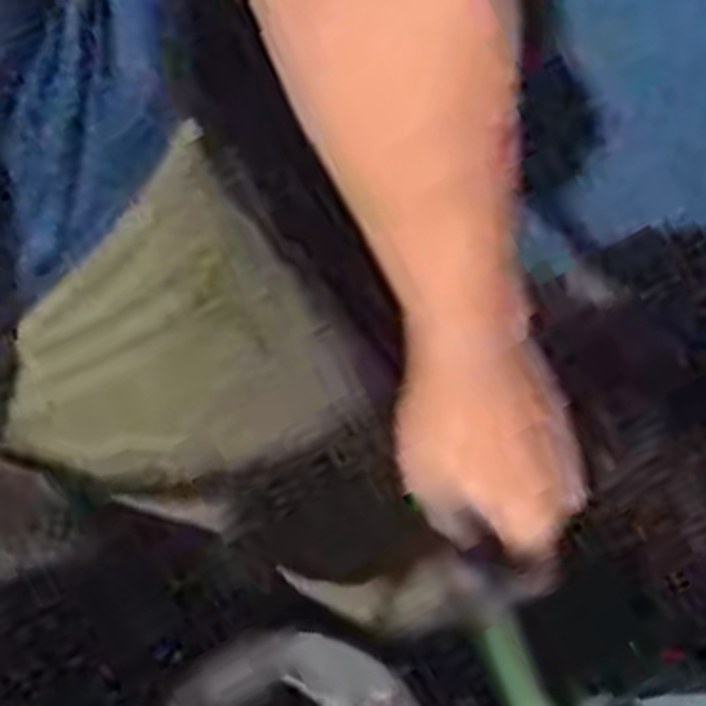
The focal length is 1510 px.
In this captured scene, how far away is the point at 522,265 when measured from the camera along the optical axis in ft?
1.965

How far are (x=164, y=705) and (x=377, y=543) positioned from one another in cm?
12.3

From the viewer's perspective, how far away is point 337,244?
0.660m

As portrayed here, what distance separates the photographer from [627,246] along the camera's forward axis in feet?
1.907

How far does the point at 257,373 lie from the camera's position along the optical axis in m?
0.682

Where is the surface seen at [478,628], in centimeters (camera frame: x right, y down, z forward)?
(5.5, 12.1, 65.6)

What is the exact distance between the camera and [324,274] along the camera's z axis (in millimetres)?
665

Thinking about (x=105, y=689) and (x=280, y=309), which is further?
(x=280, y=309)

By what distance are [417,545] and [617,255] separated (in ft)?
0.529

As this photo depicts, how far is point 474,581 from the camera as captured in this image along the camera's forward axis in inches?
25.75

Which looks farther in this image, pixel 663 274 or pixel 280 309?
pixel 280 309

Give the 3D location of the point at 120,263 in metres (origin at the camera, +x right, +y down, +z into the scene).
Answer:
(-0.106, -0.041, 0.690)

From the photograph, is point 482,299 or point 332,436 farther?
point 332,436

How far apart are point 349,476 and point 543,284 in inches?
5.26

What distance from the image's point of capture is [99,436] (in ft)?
2.282

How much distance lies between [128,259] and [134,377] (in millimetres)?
54

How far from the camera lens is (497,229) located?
1.919 ft

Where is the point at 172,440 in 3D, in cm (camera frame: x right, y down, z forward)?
(-8.4, 4.0, 69.3)

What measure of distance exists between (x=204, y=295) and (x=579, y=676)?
0.770 ft

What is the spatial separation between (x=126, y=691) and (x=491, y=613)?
162 millimetres

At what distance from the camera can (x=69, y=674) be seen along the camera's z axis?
609 mm
